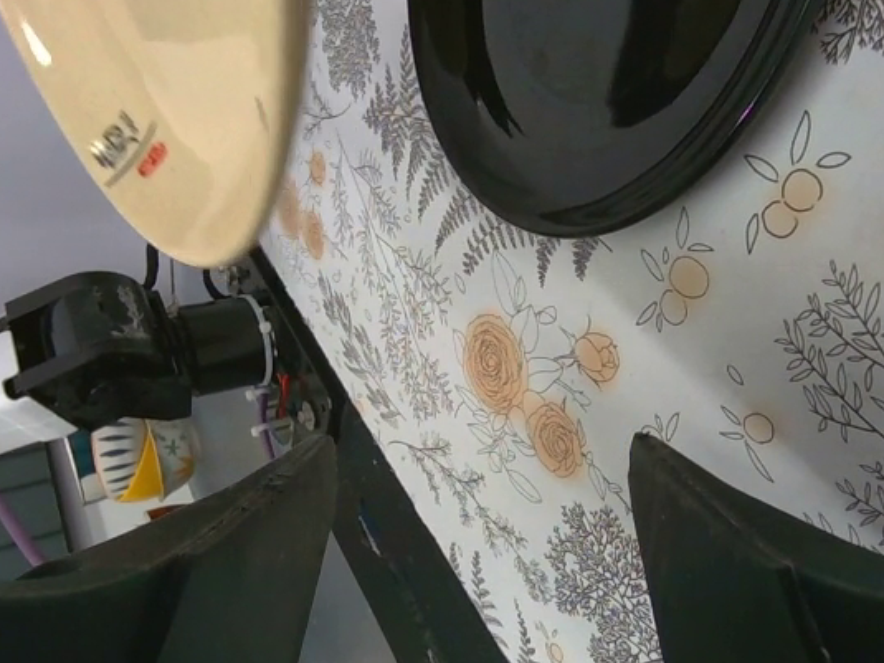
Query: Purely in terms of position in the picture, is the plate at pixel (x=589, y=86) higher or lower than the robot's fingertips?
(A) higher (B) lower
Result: A
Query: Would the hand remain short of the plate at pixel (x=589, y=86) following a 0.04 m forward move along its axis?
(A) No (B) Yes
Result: B
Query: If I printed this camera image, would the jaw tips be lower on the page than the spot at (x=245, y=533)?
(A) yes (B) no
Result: B
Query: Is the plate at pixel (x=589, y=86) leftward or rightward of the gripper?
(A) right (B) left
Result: A
